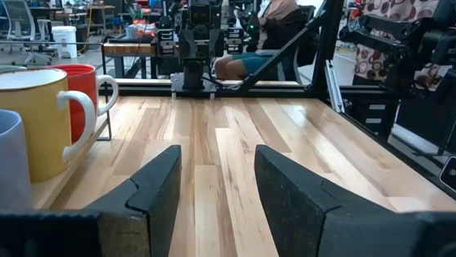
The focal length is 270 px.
How much approach distance remains between the fingertips and the white handle at pixel (x=65, y=95) (cm)?
18.6 cm
Please report the left/right offset of the white handle at pixel (x=65, y=95) from the gripper. In cm, please.
Left: 15.8 cm
